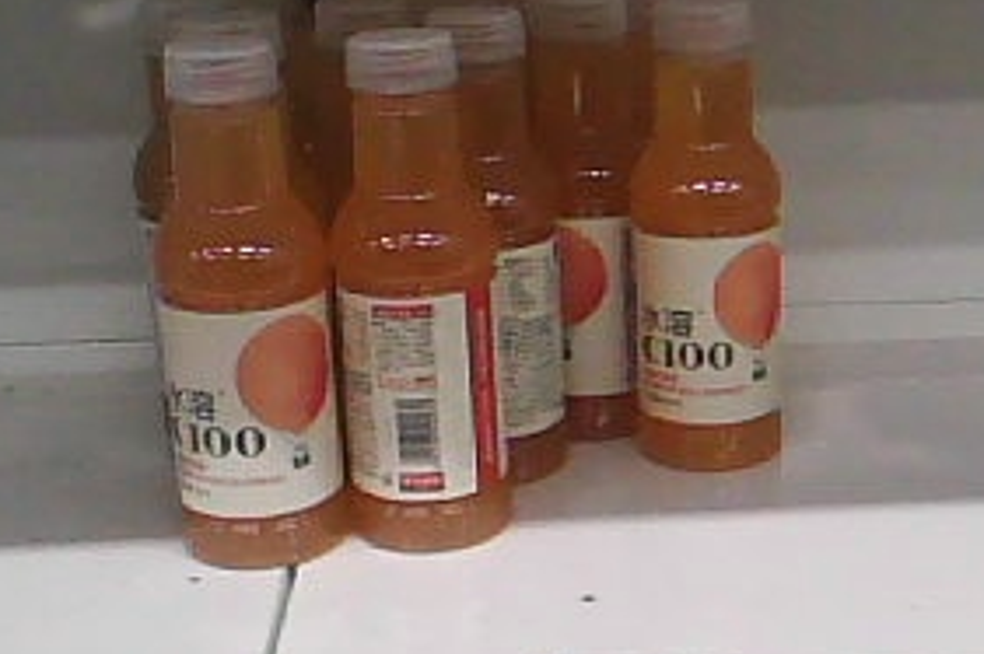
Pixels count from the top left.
- Which border of the image, right or left, is farther from the orange plastic juice bottles at pixel <253, 320>?
a) left b) right
- b)
- Is less or more of the orange plastic juice bottles at pixel <253, 320> found on the photo's right half than on its left half?
a) less b) more
- a)
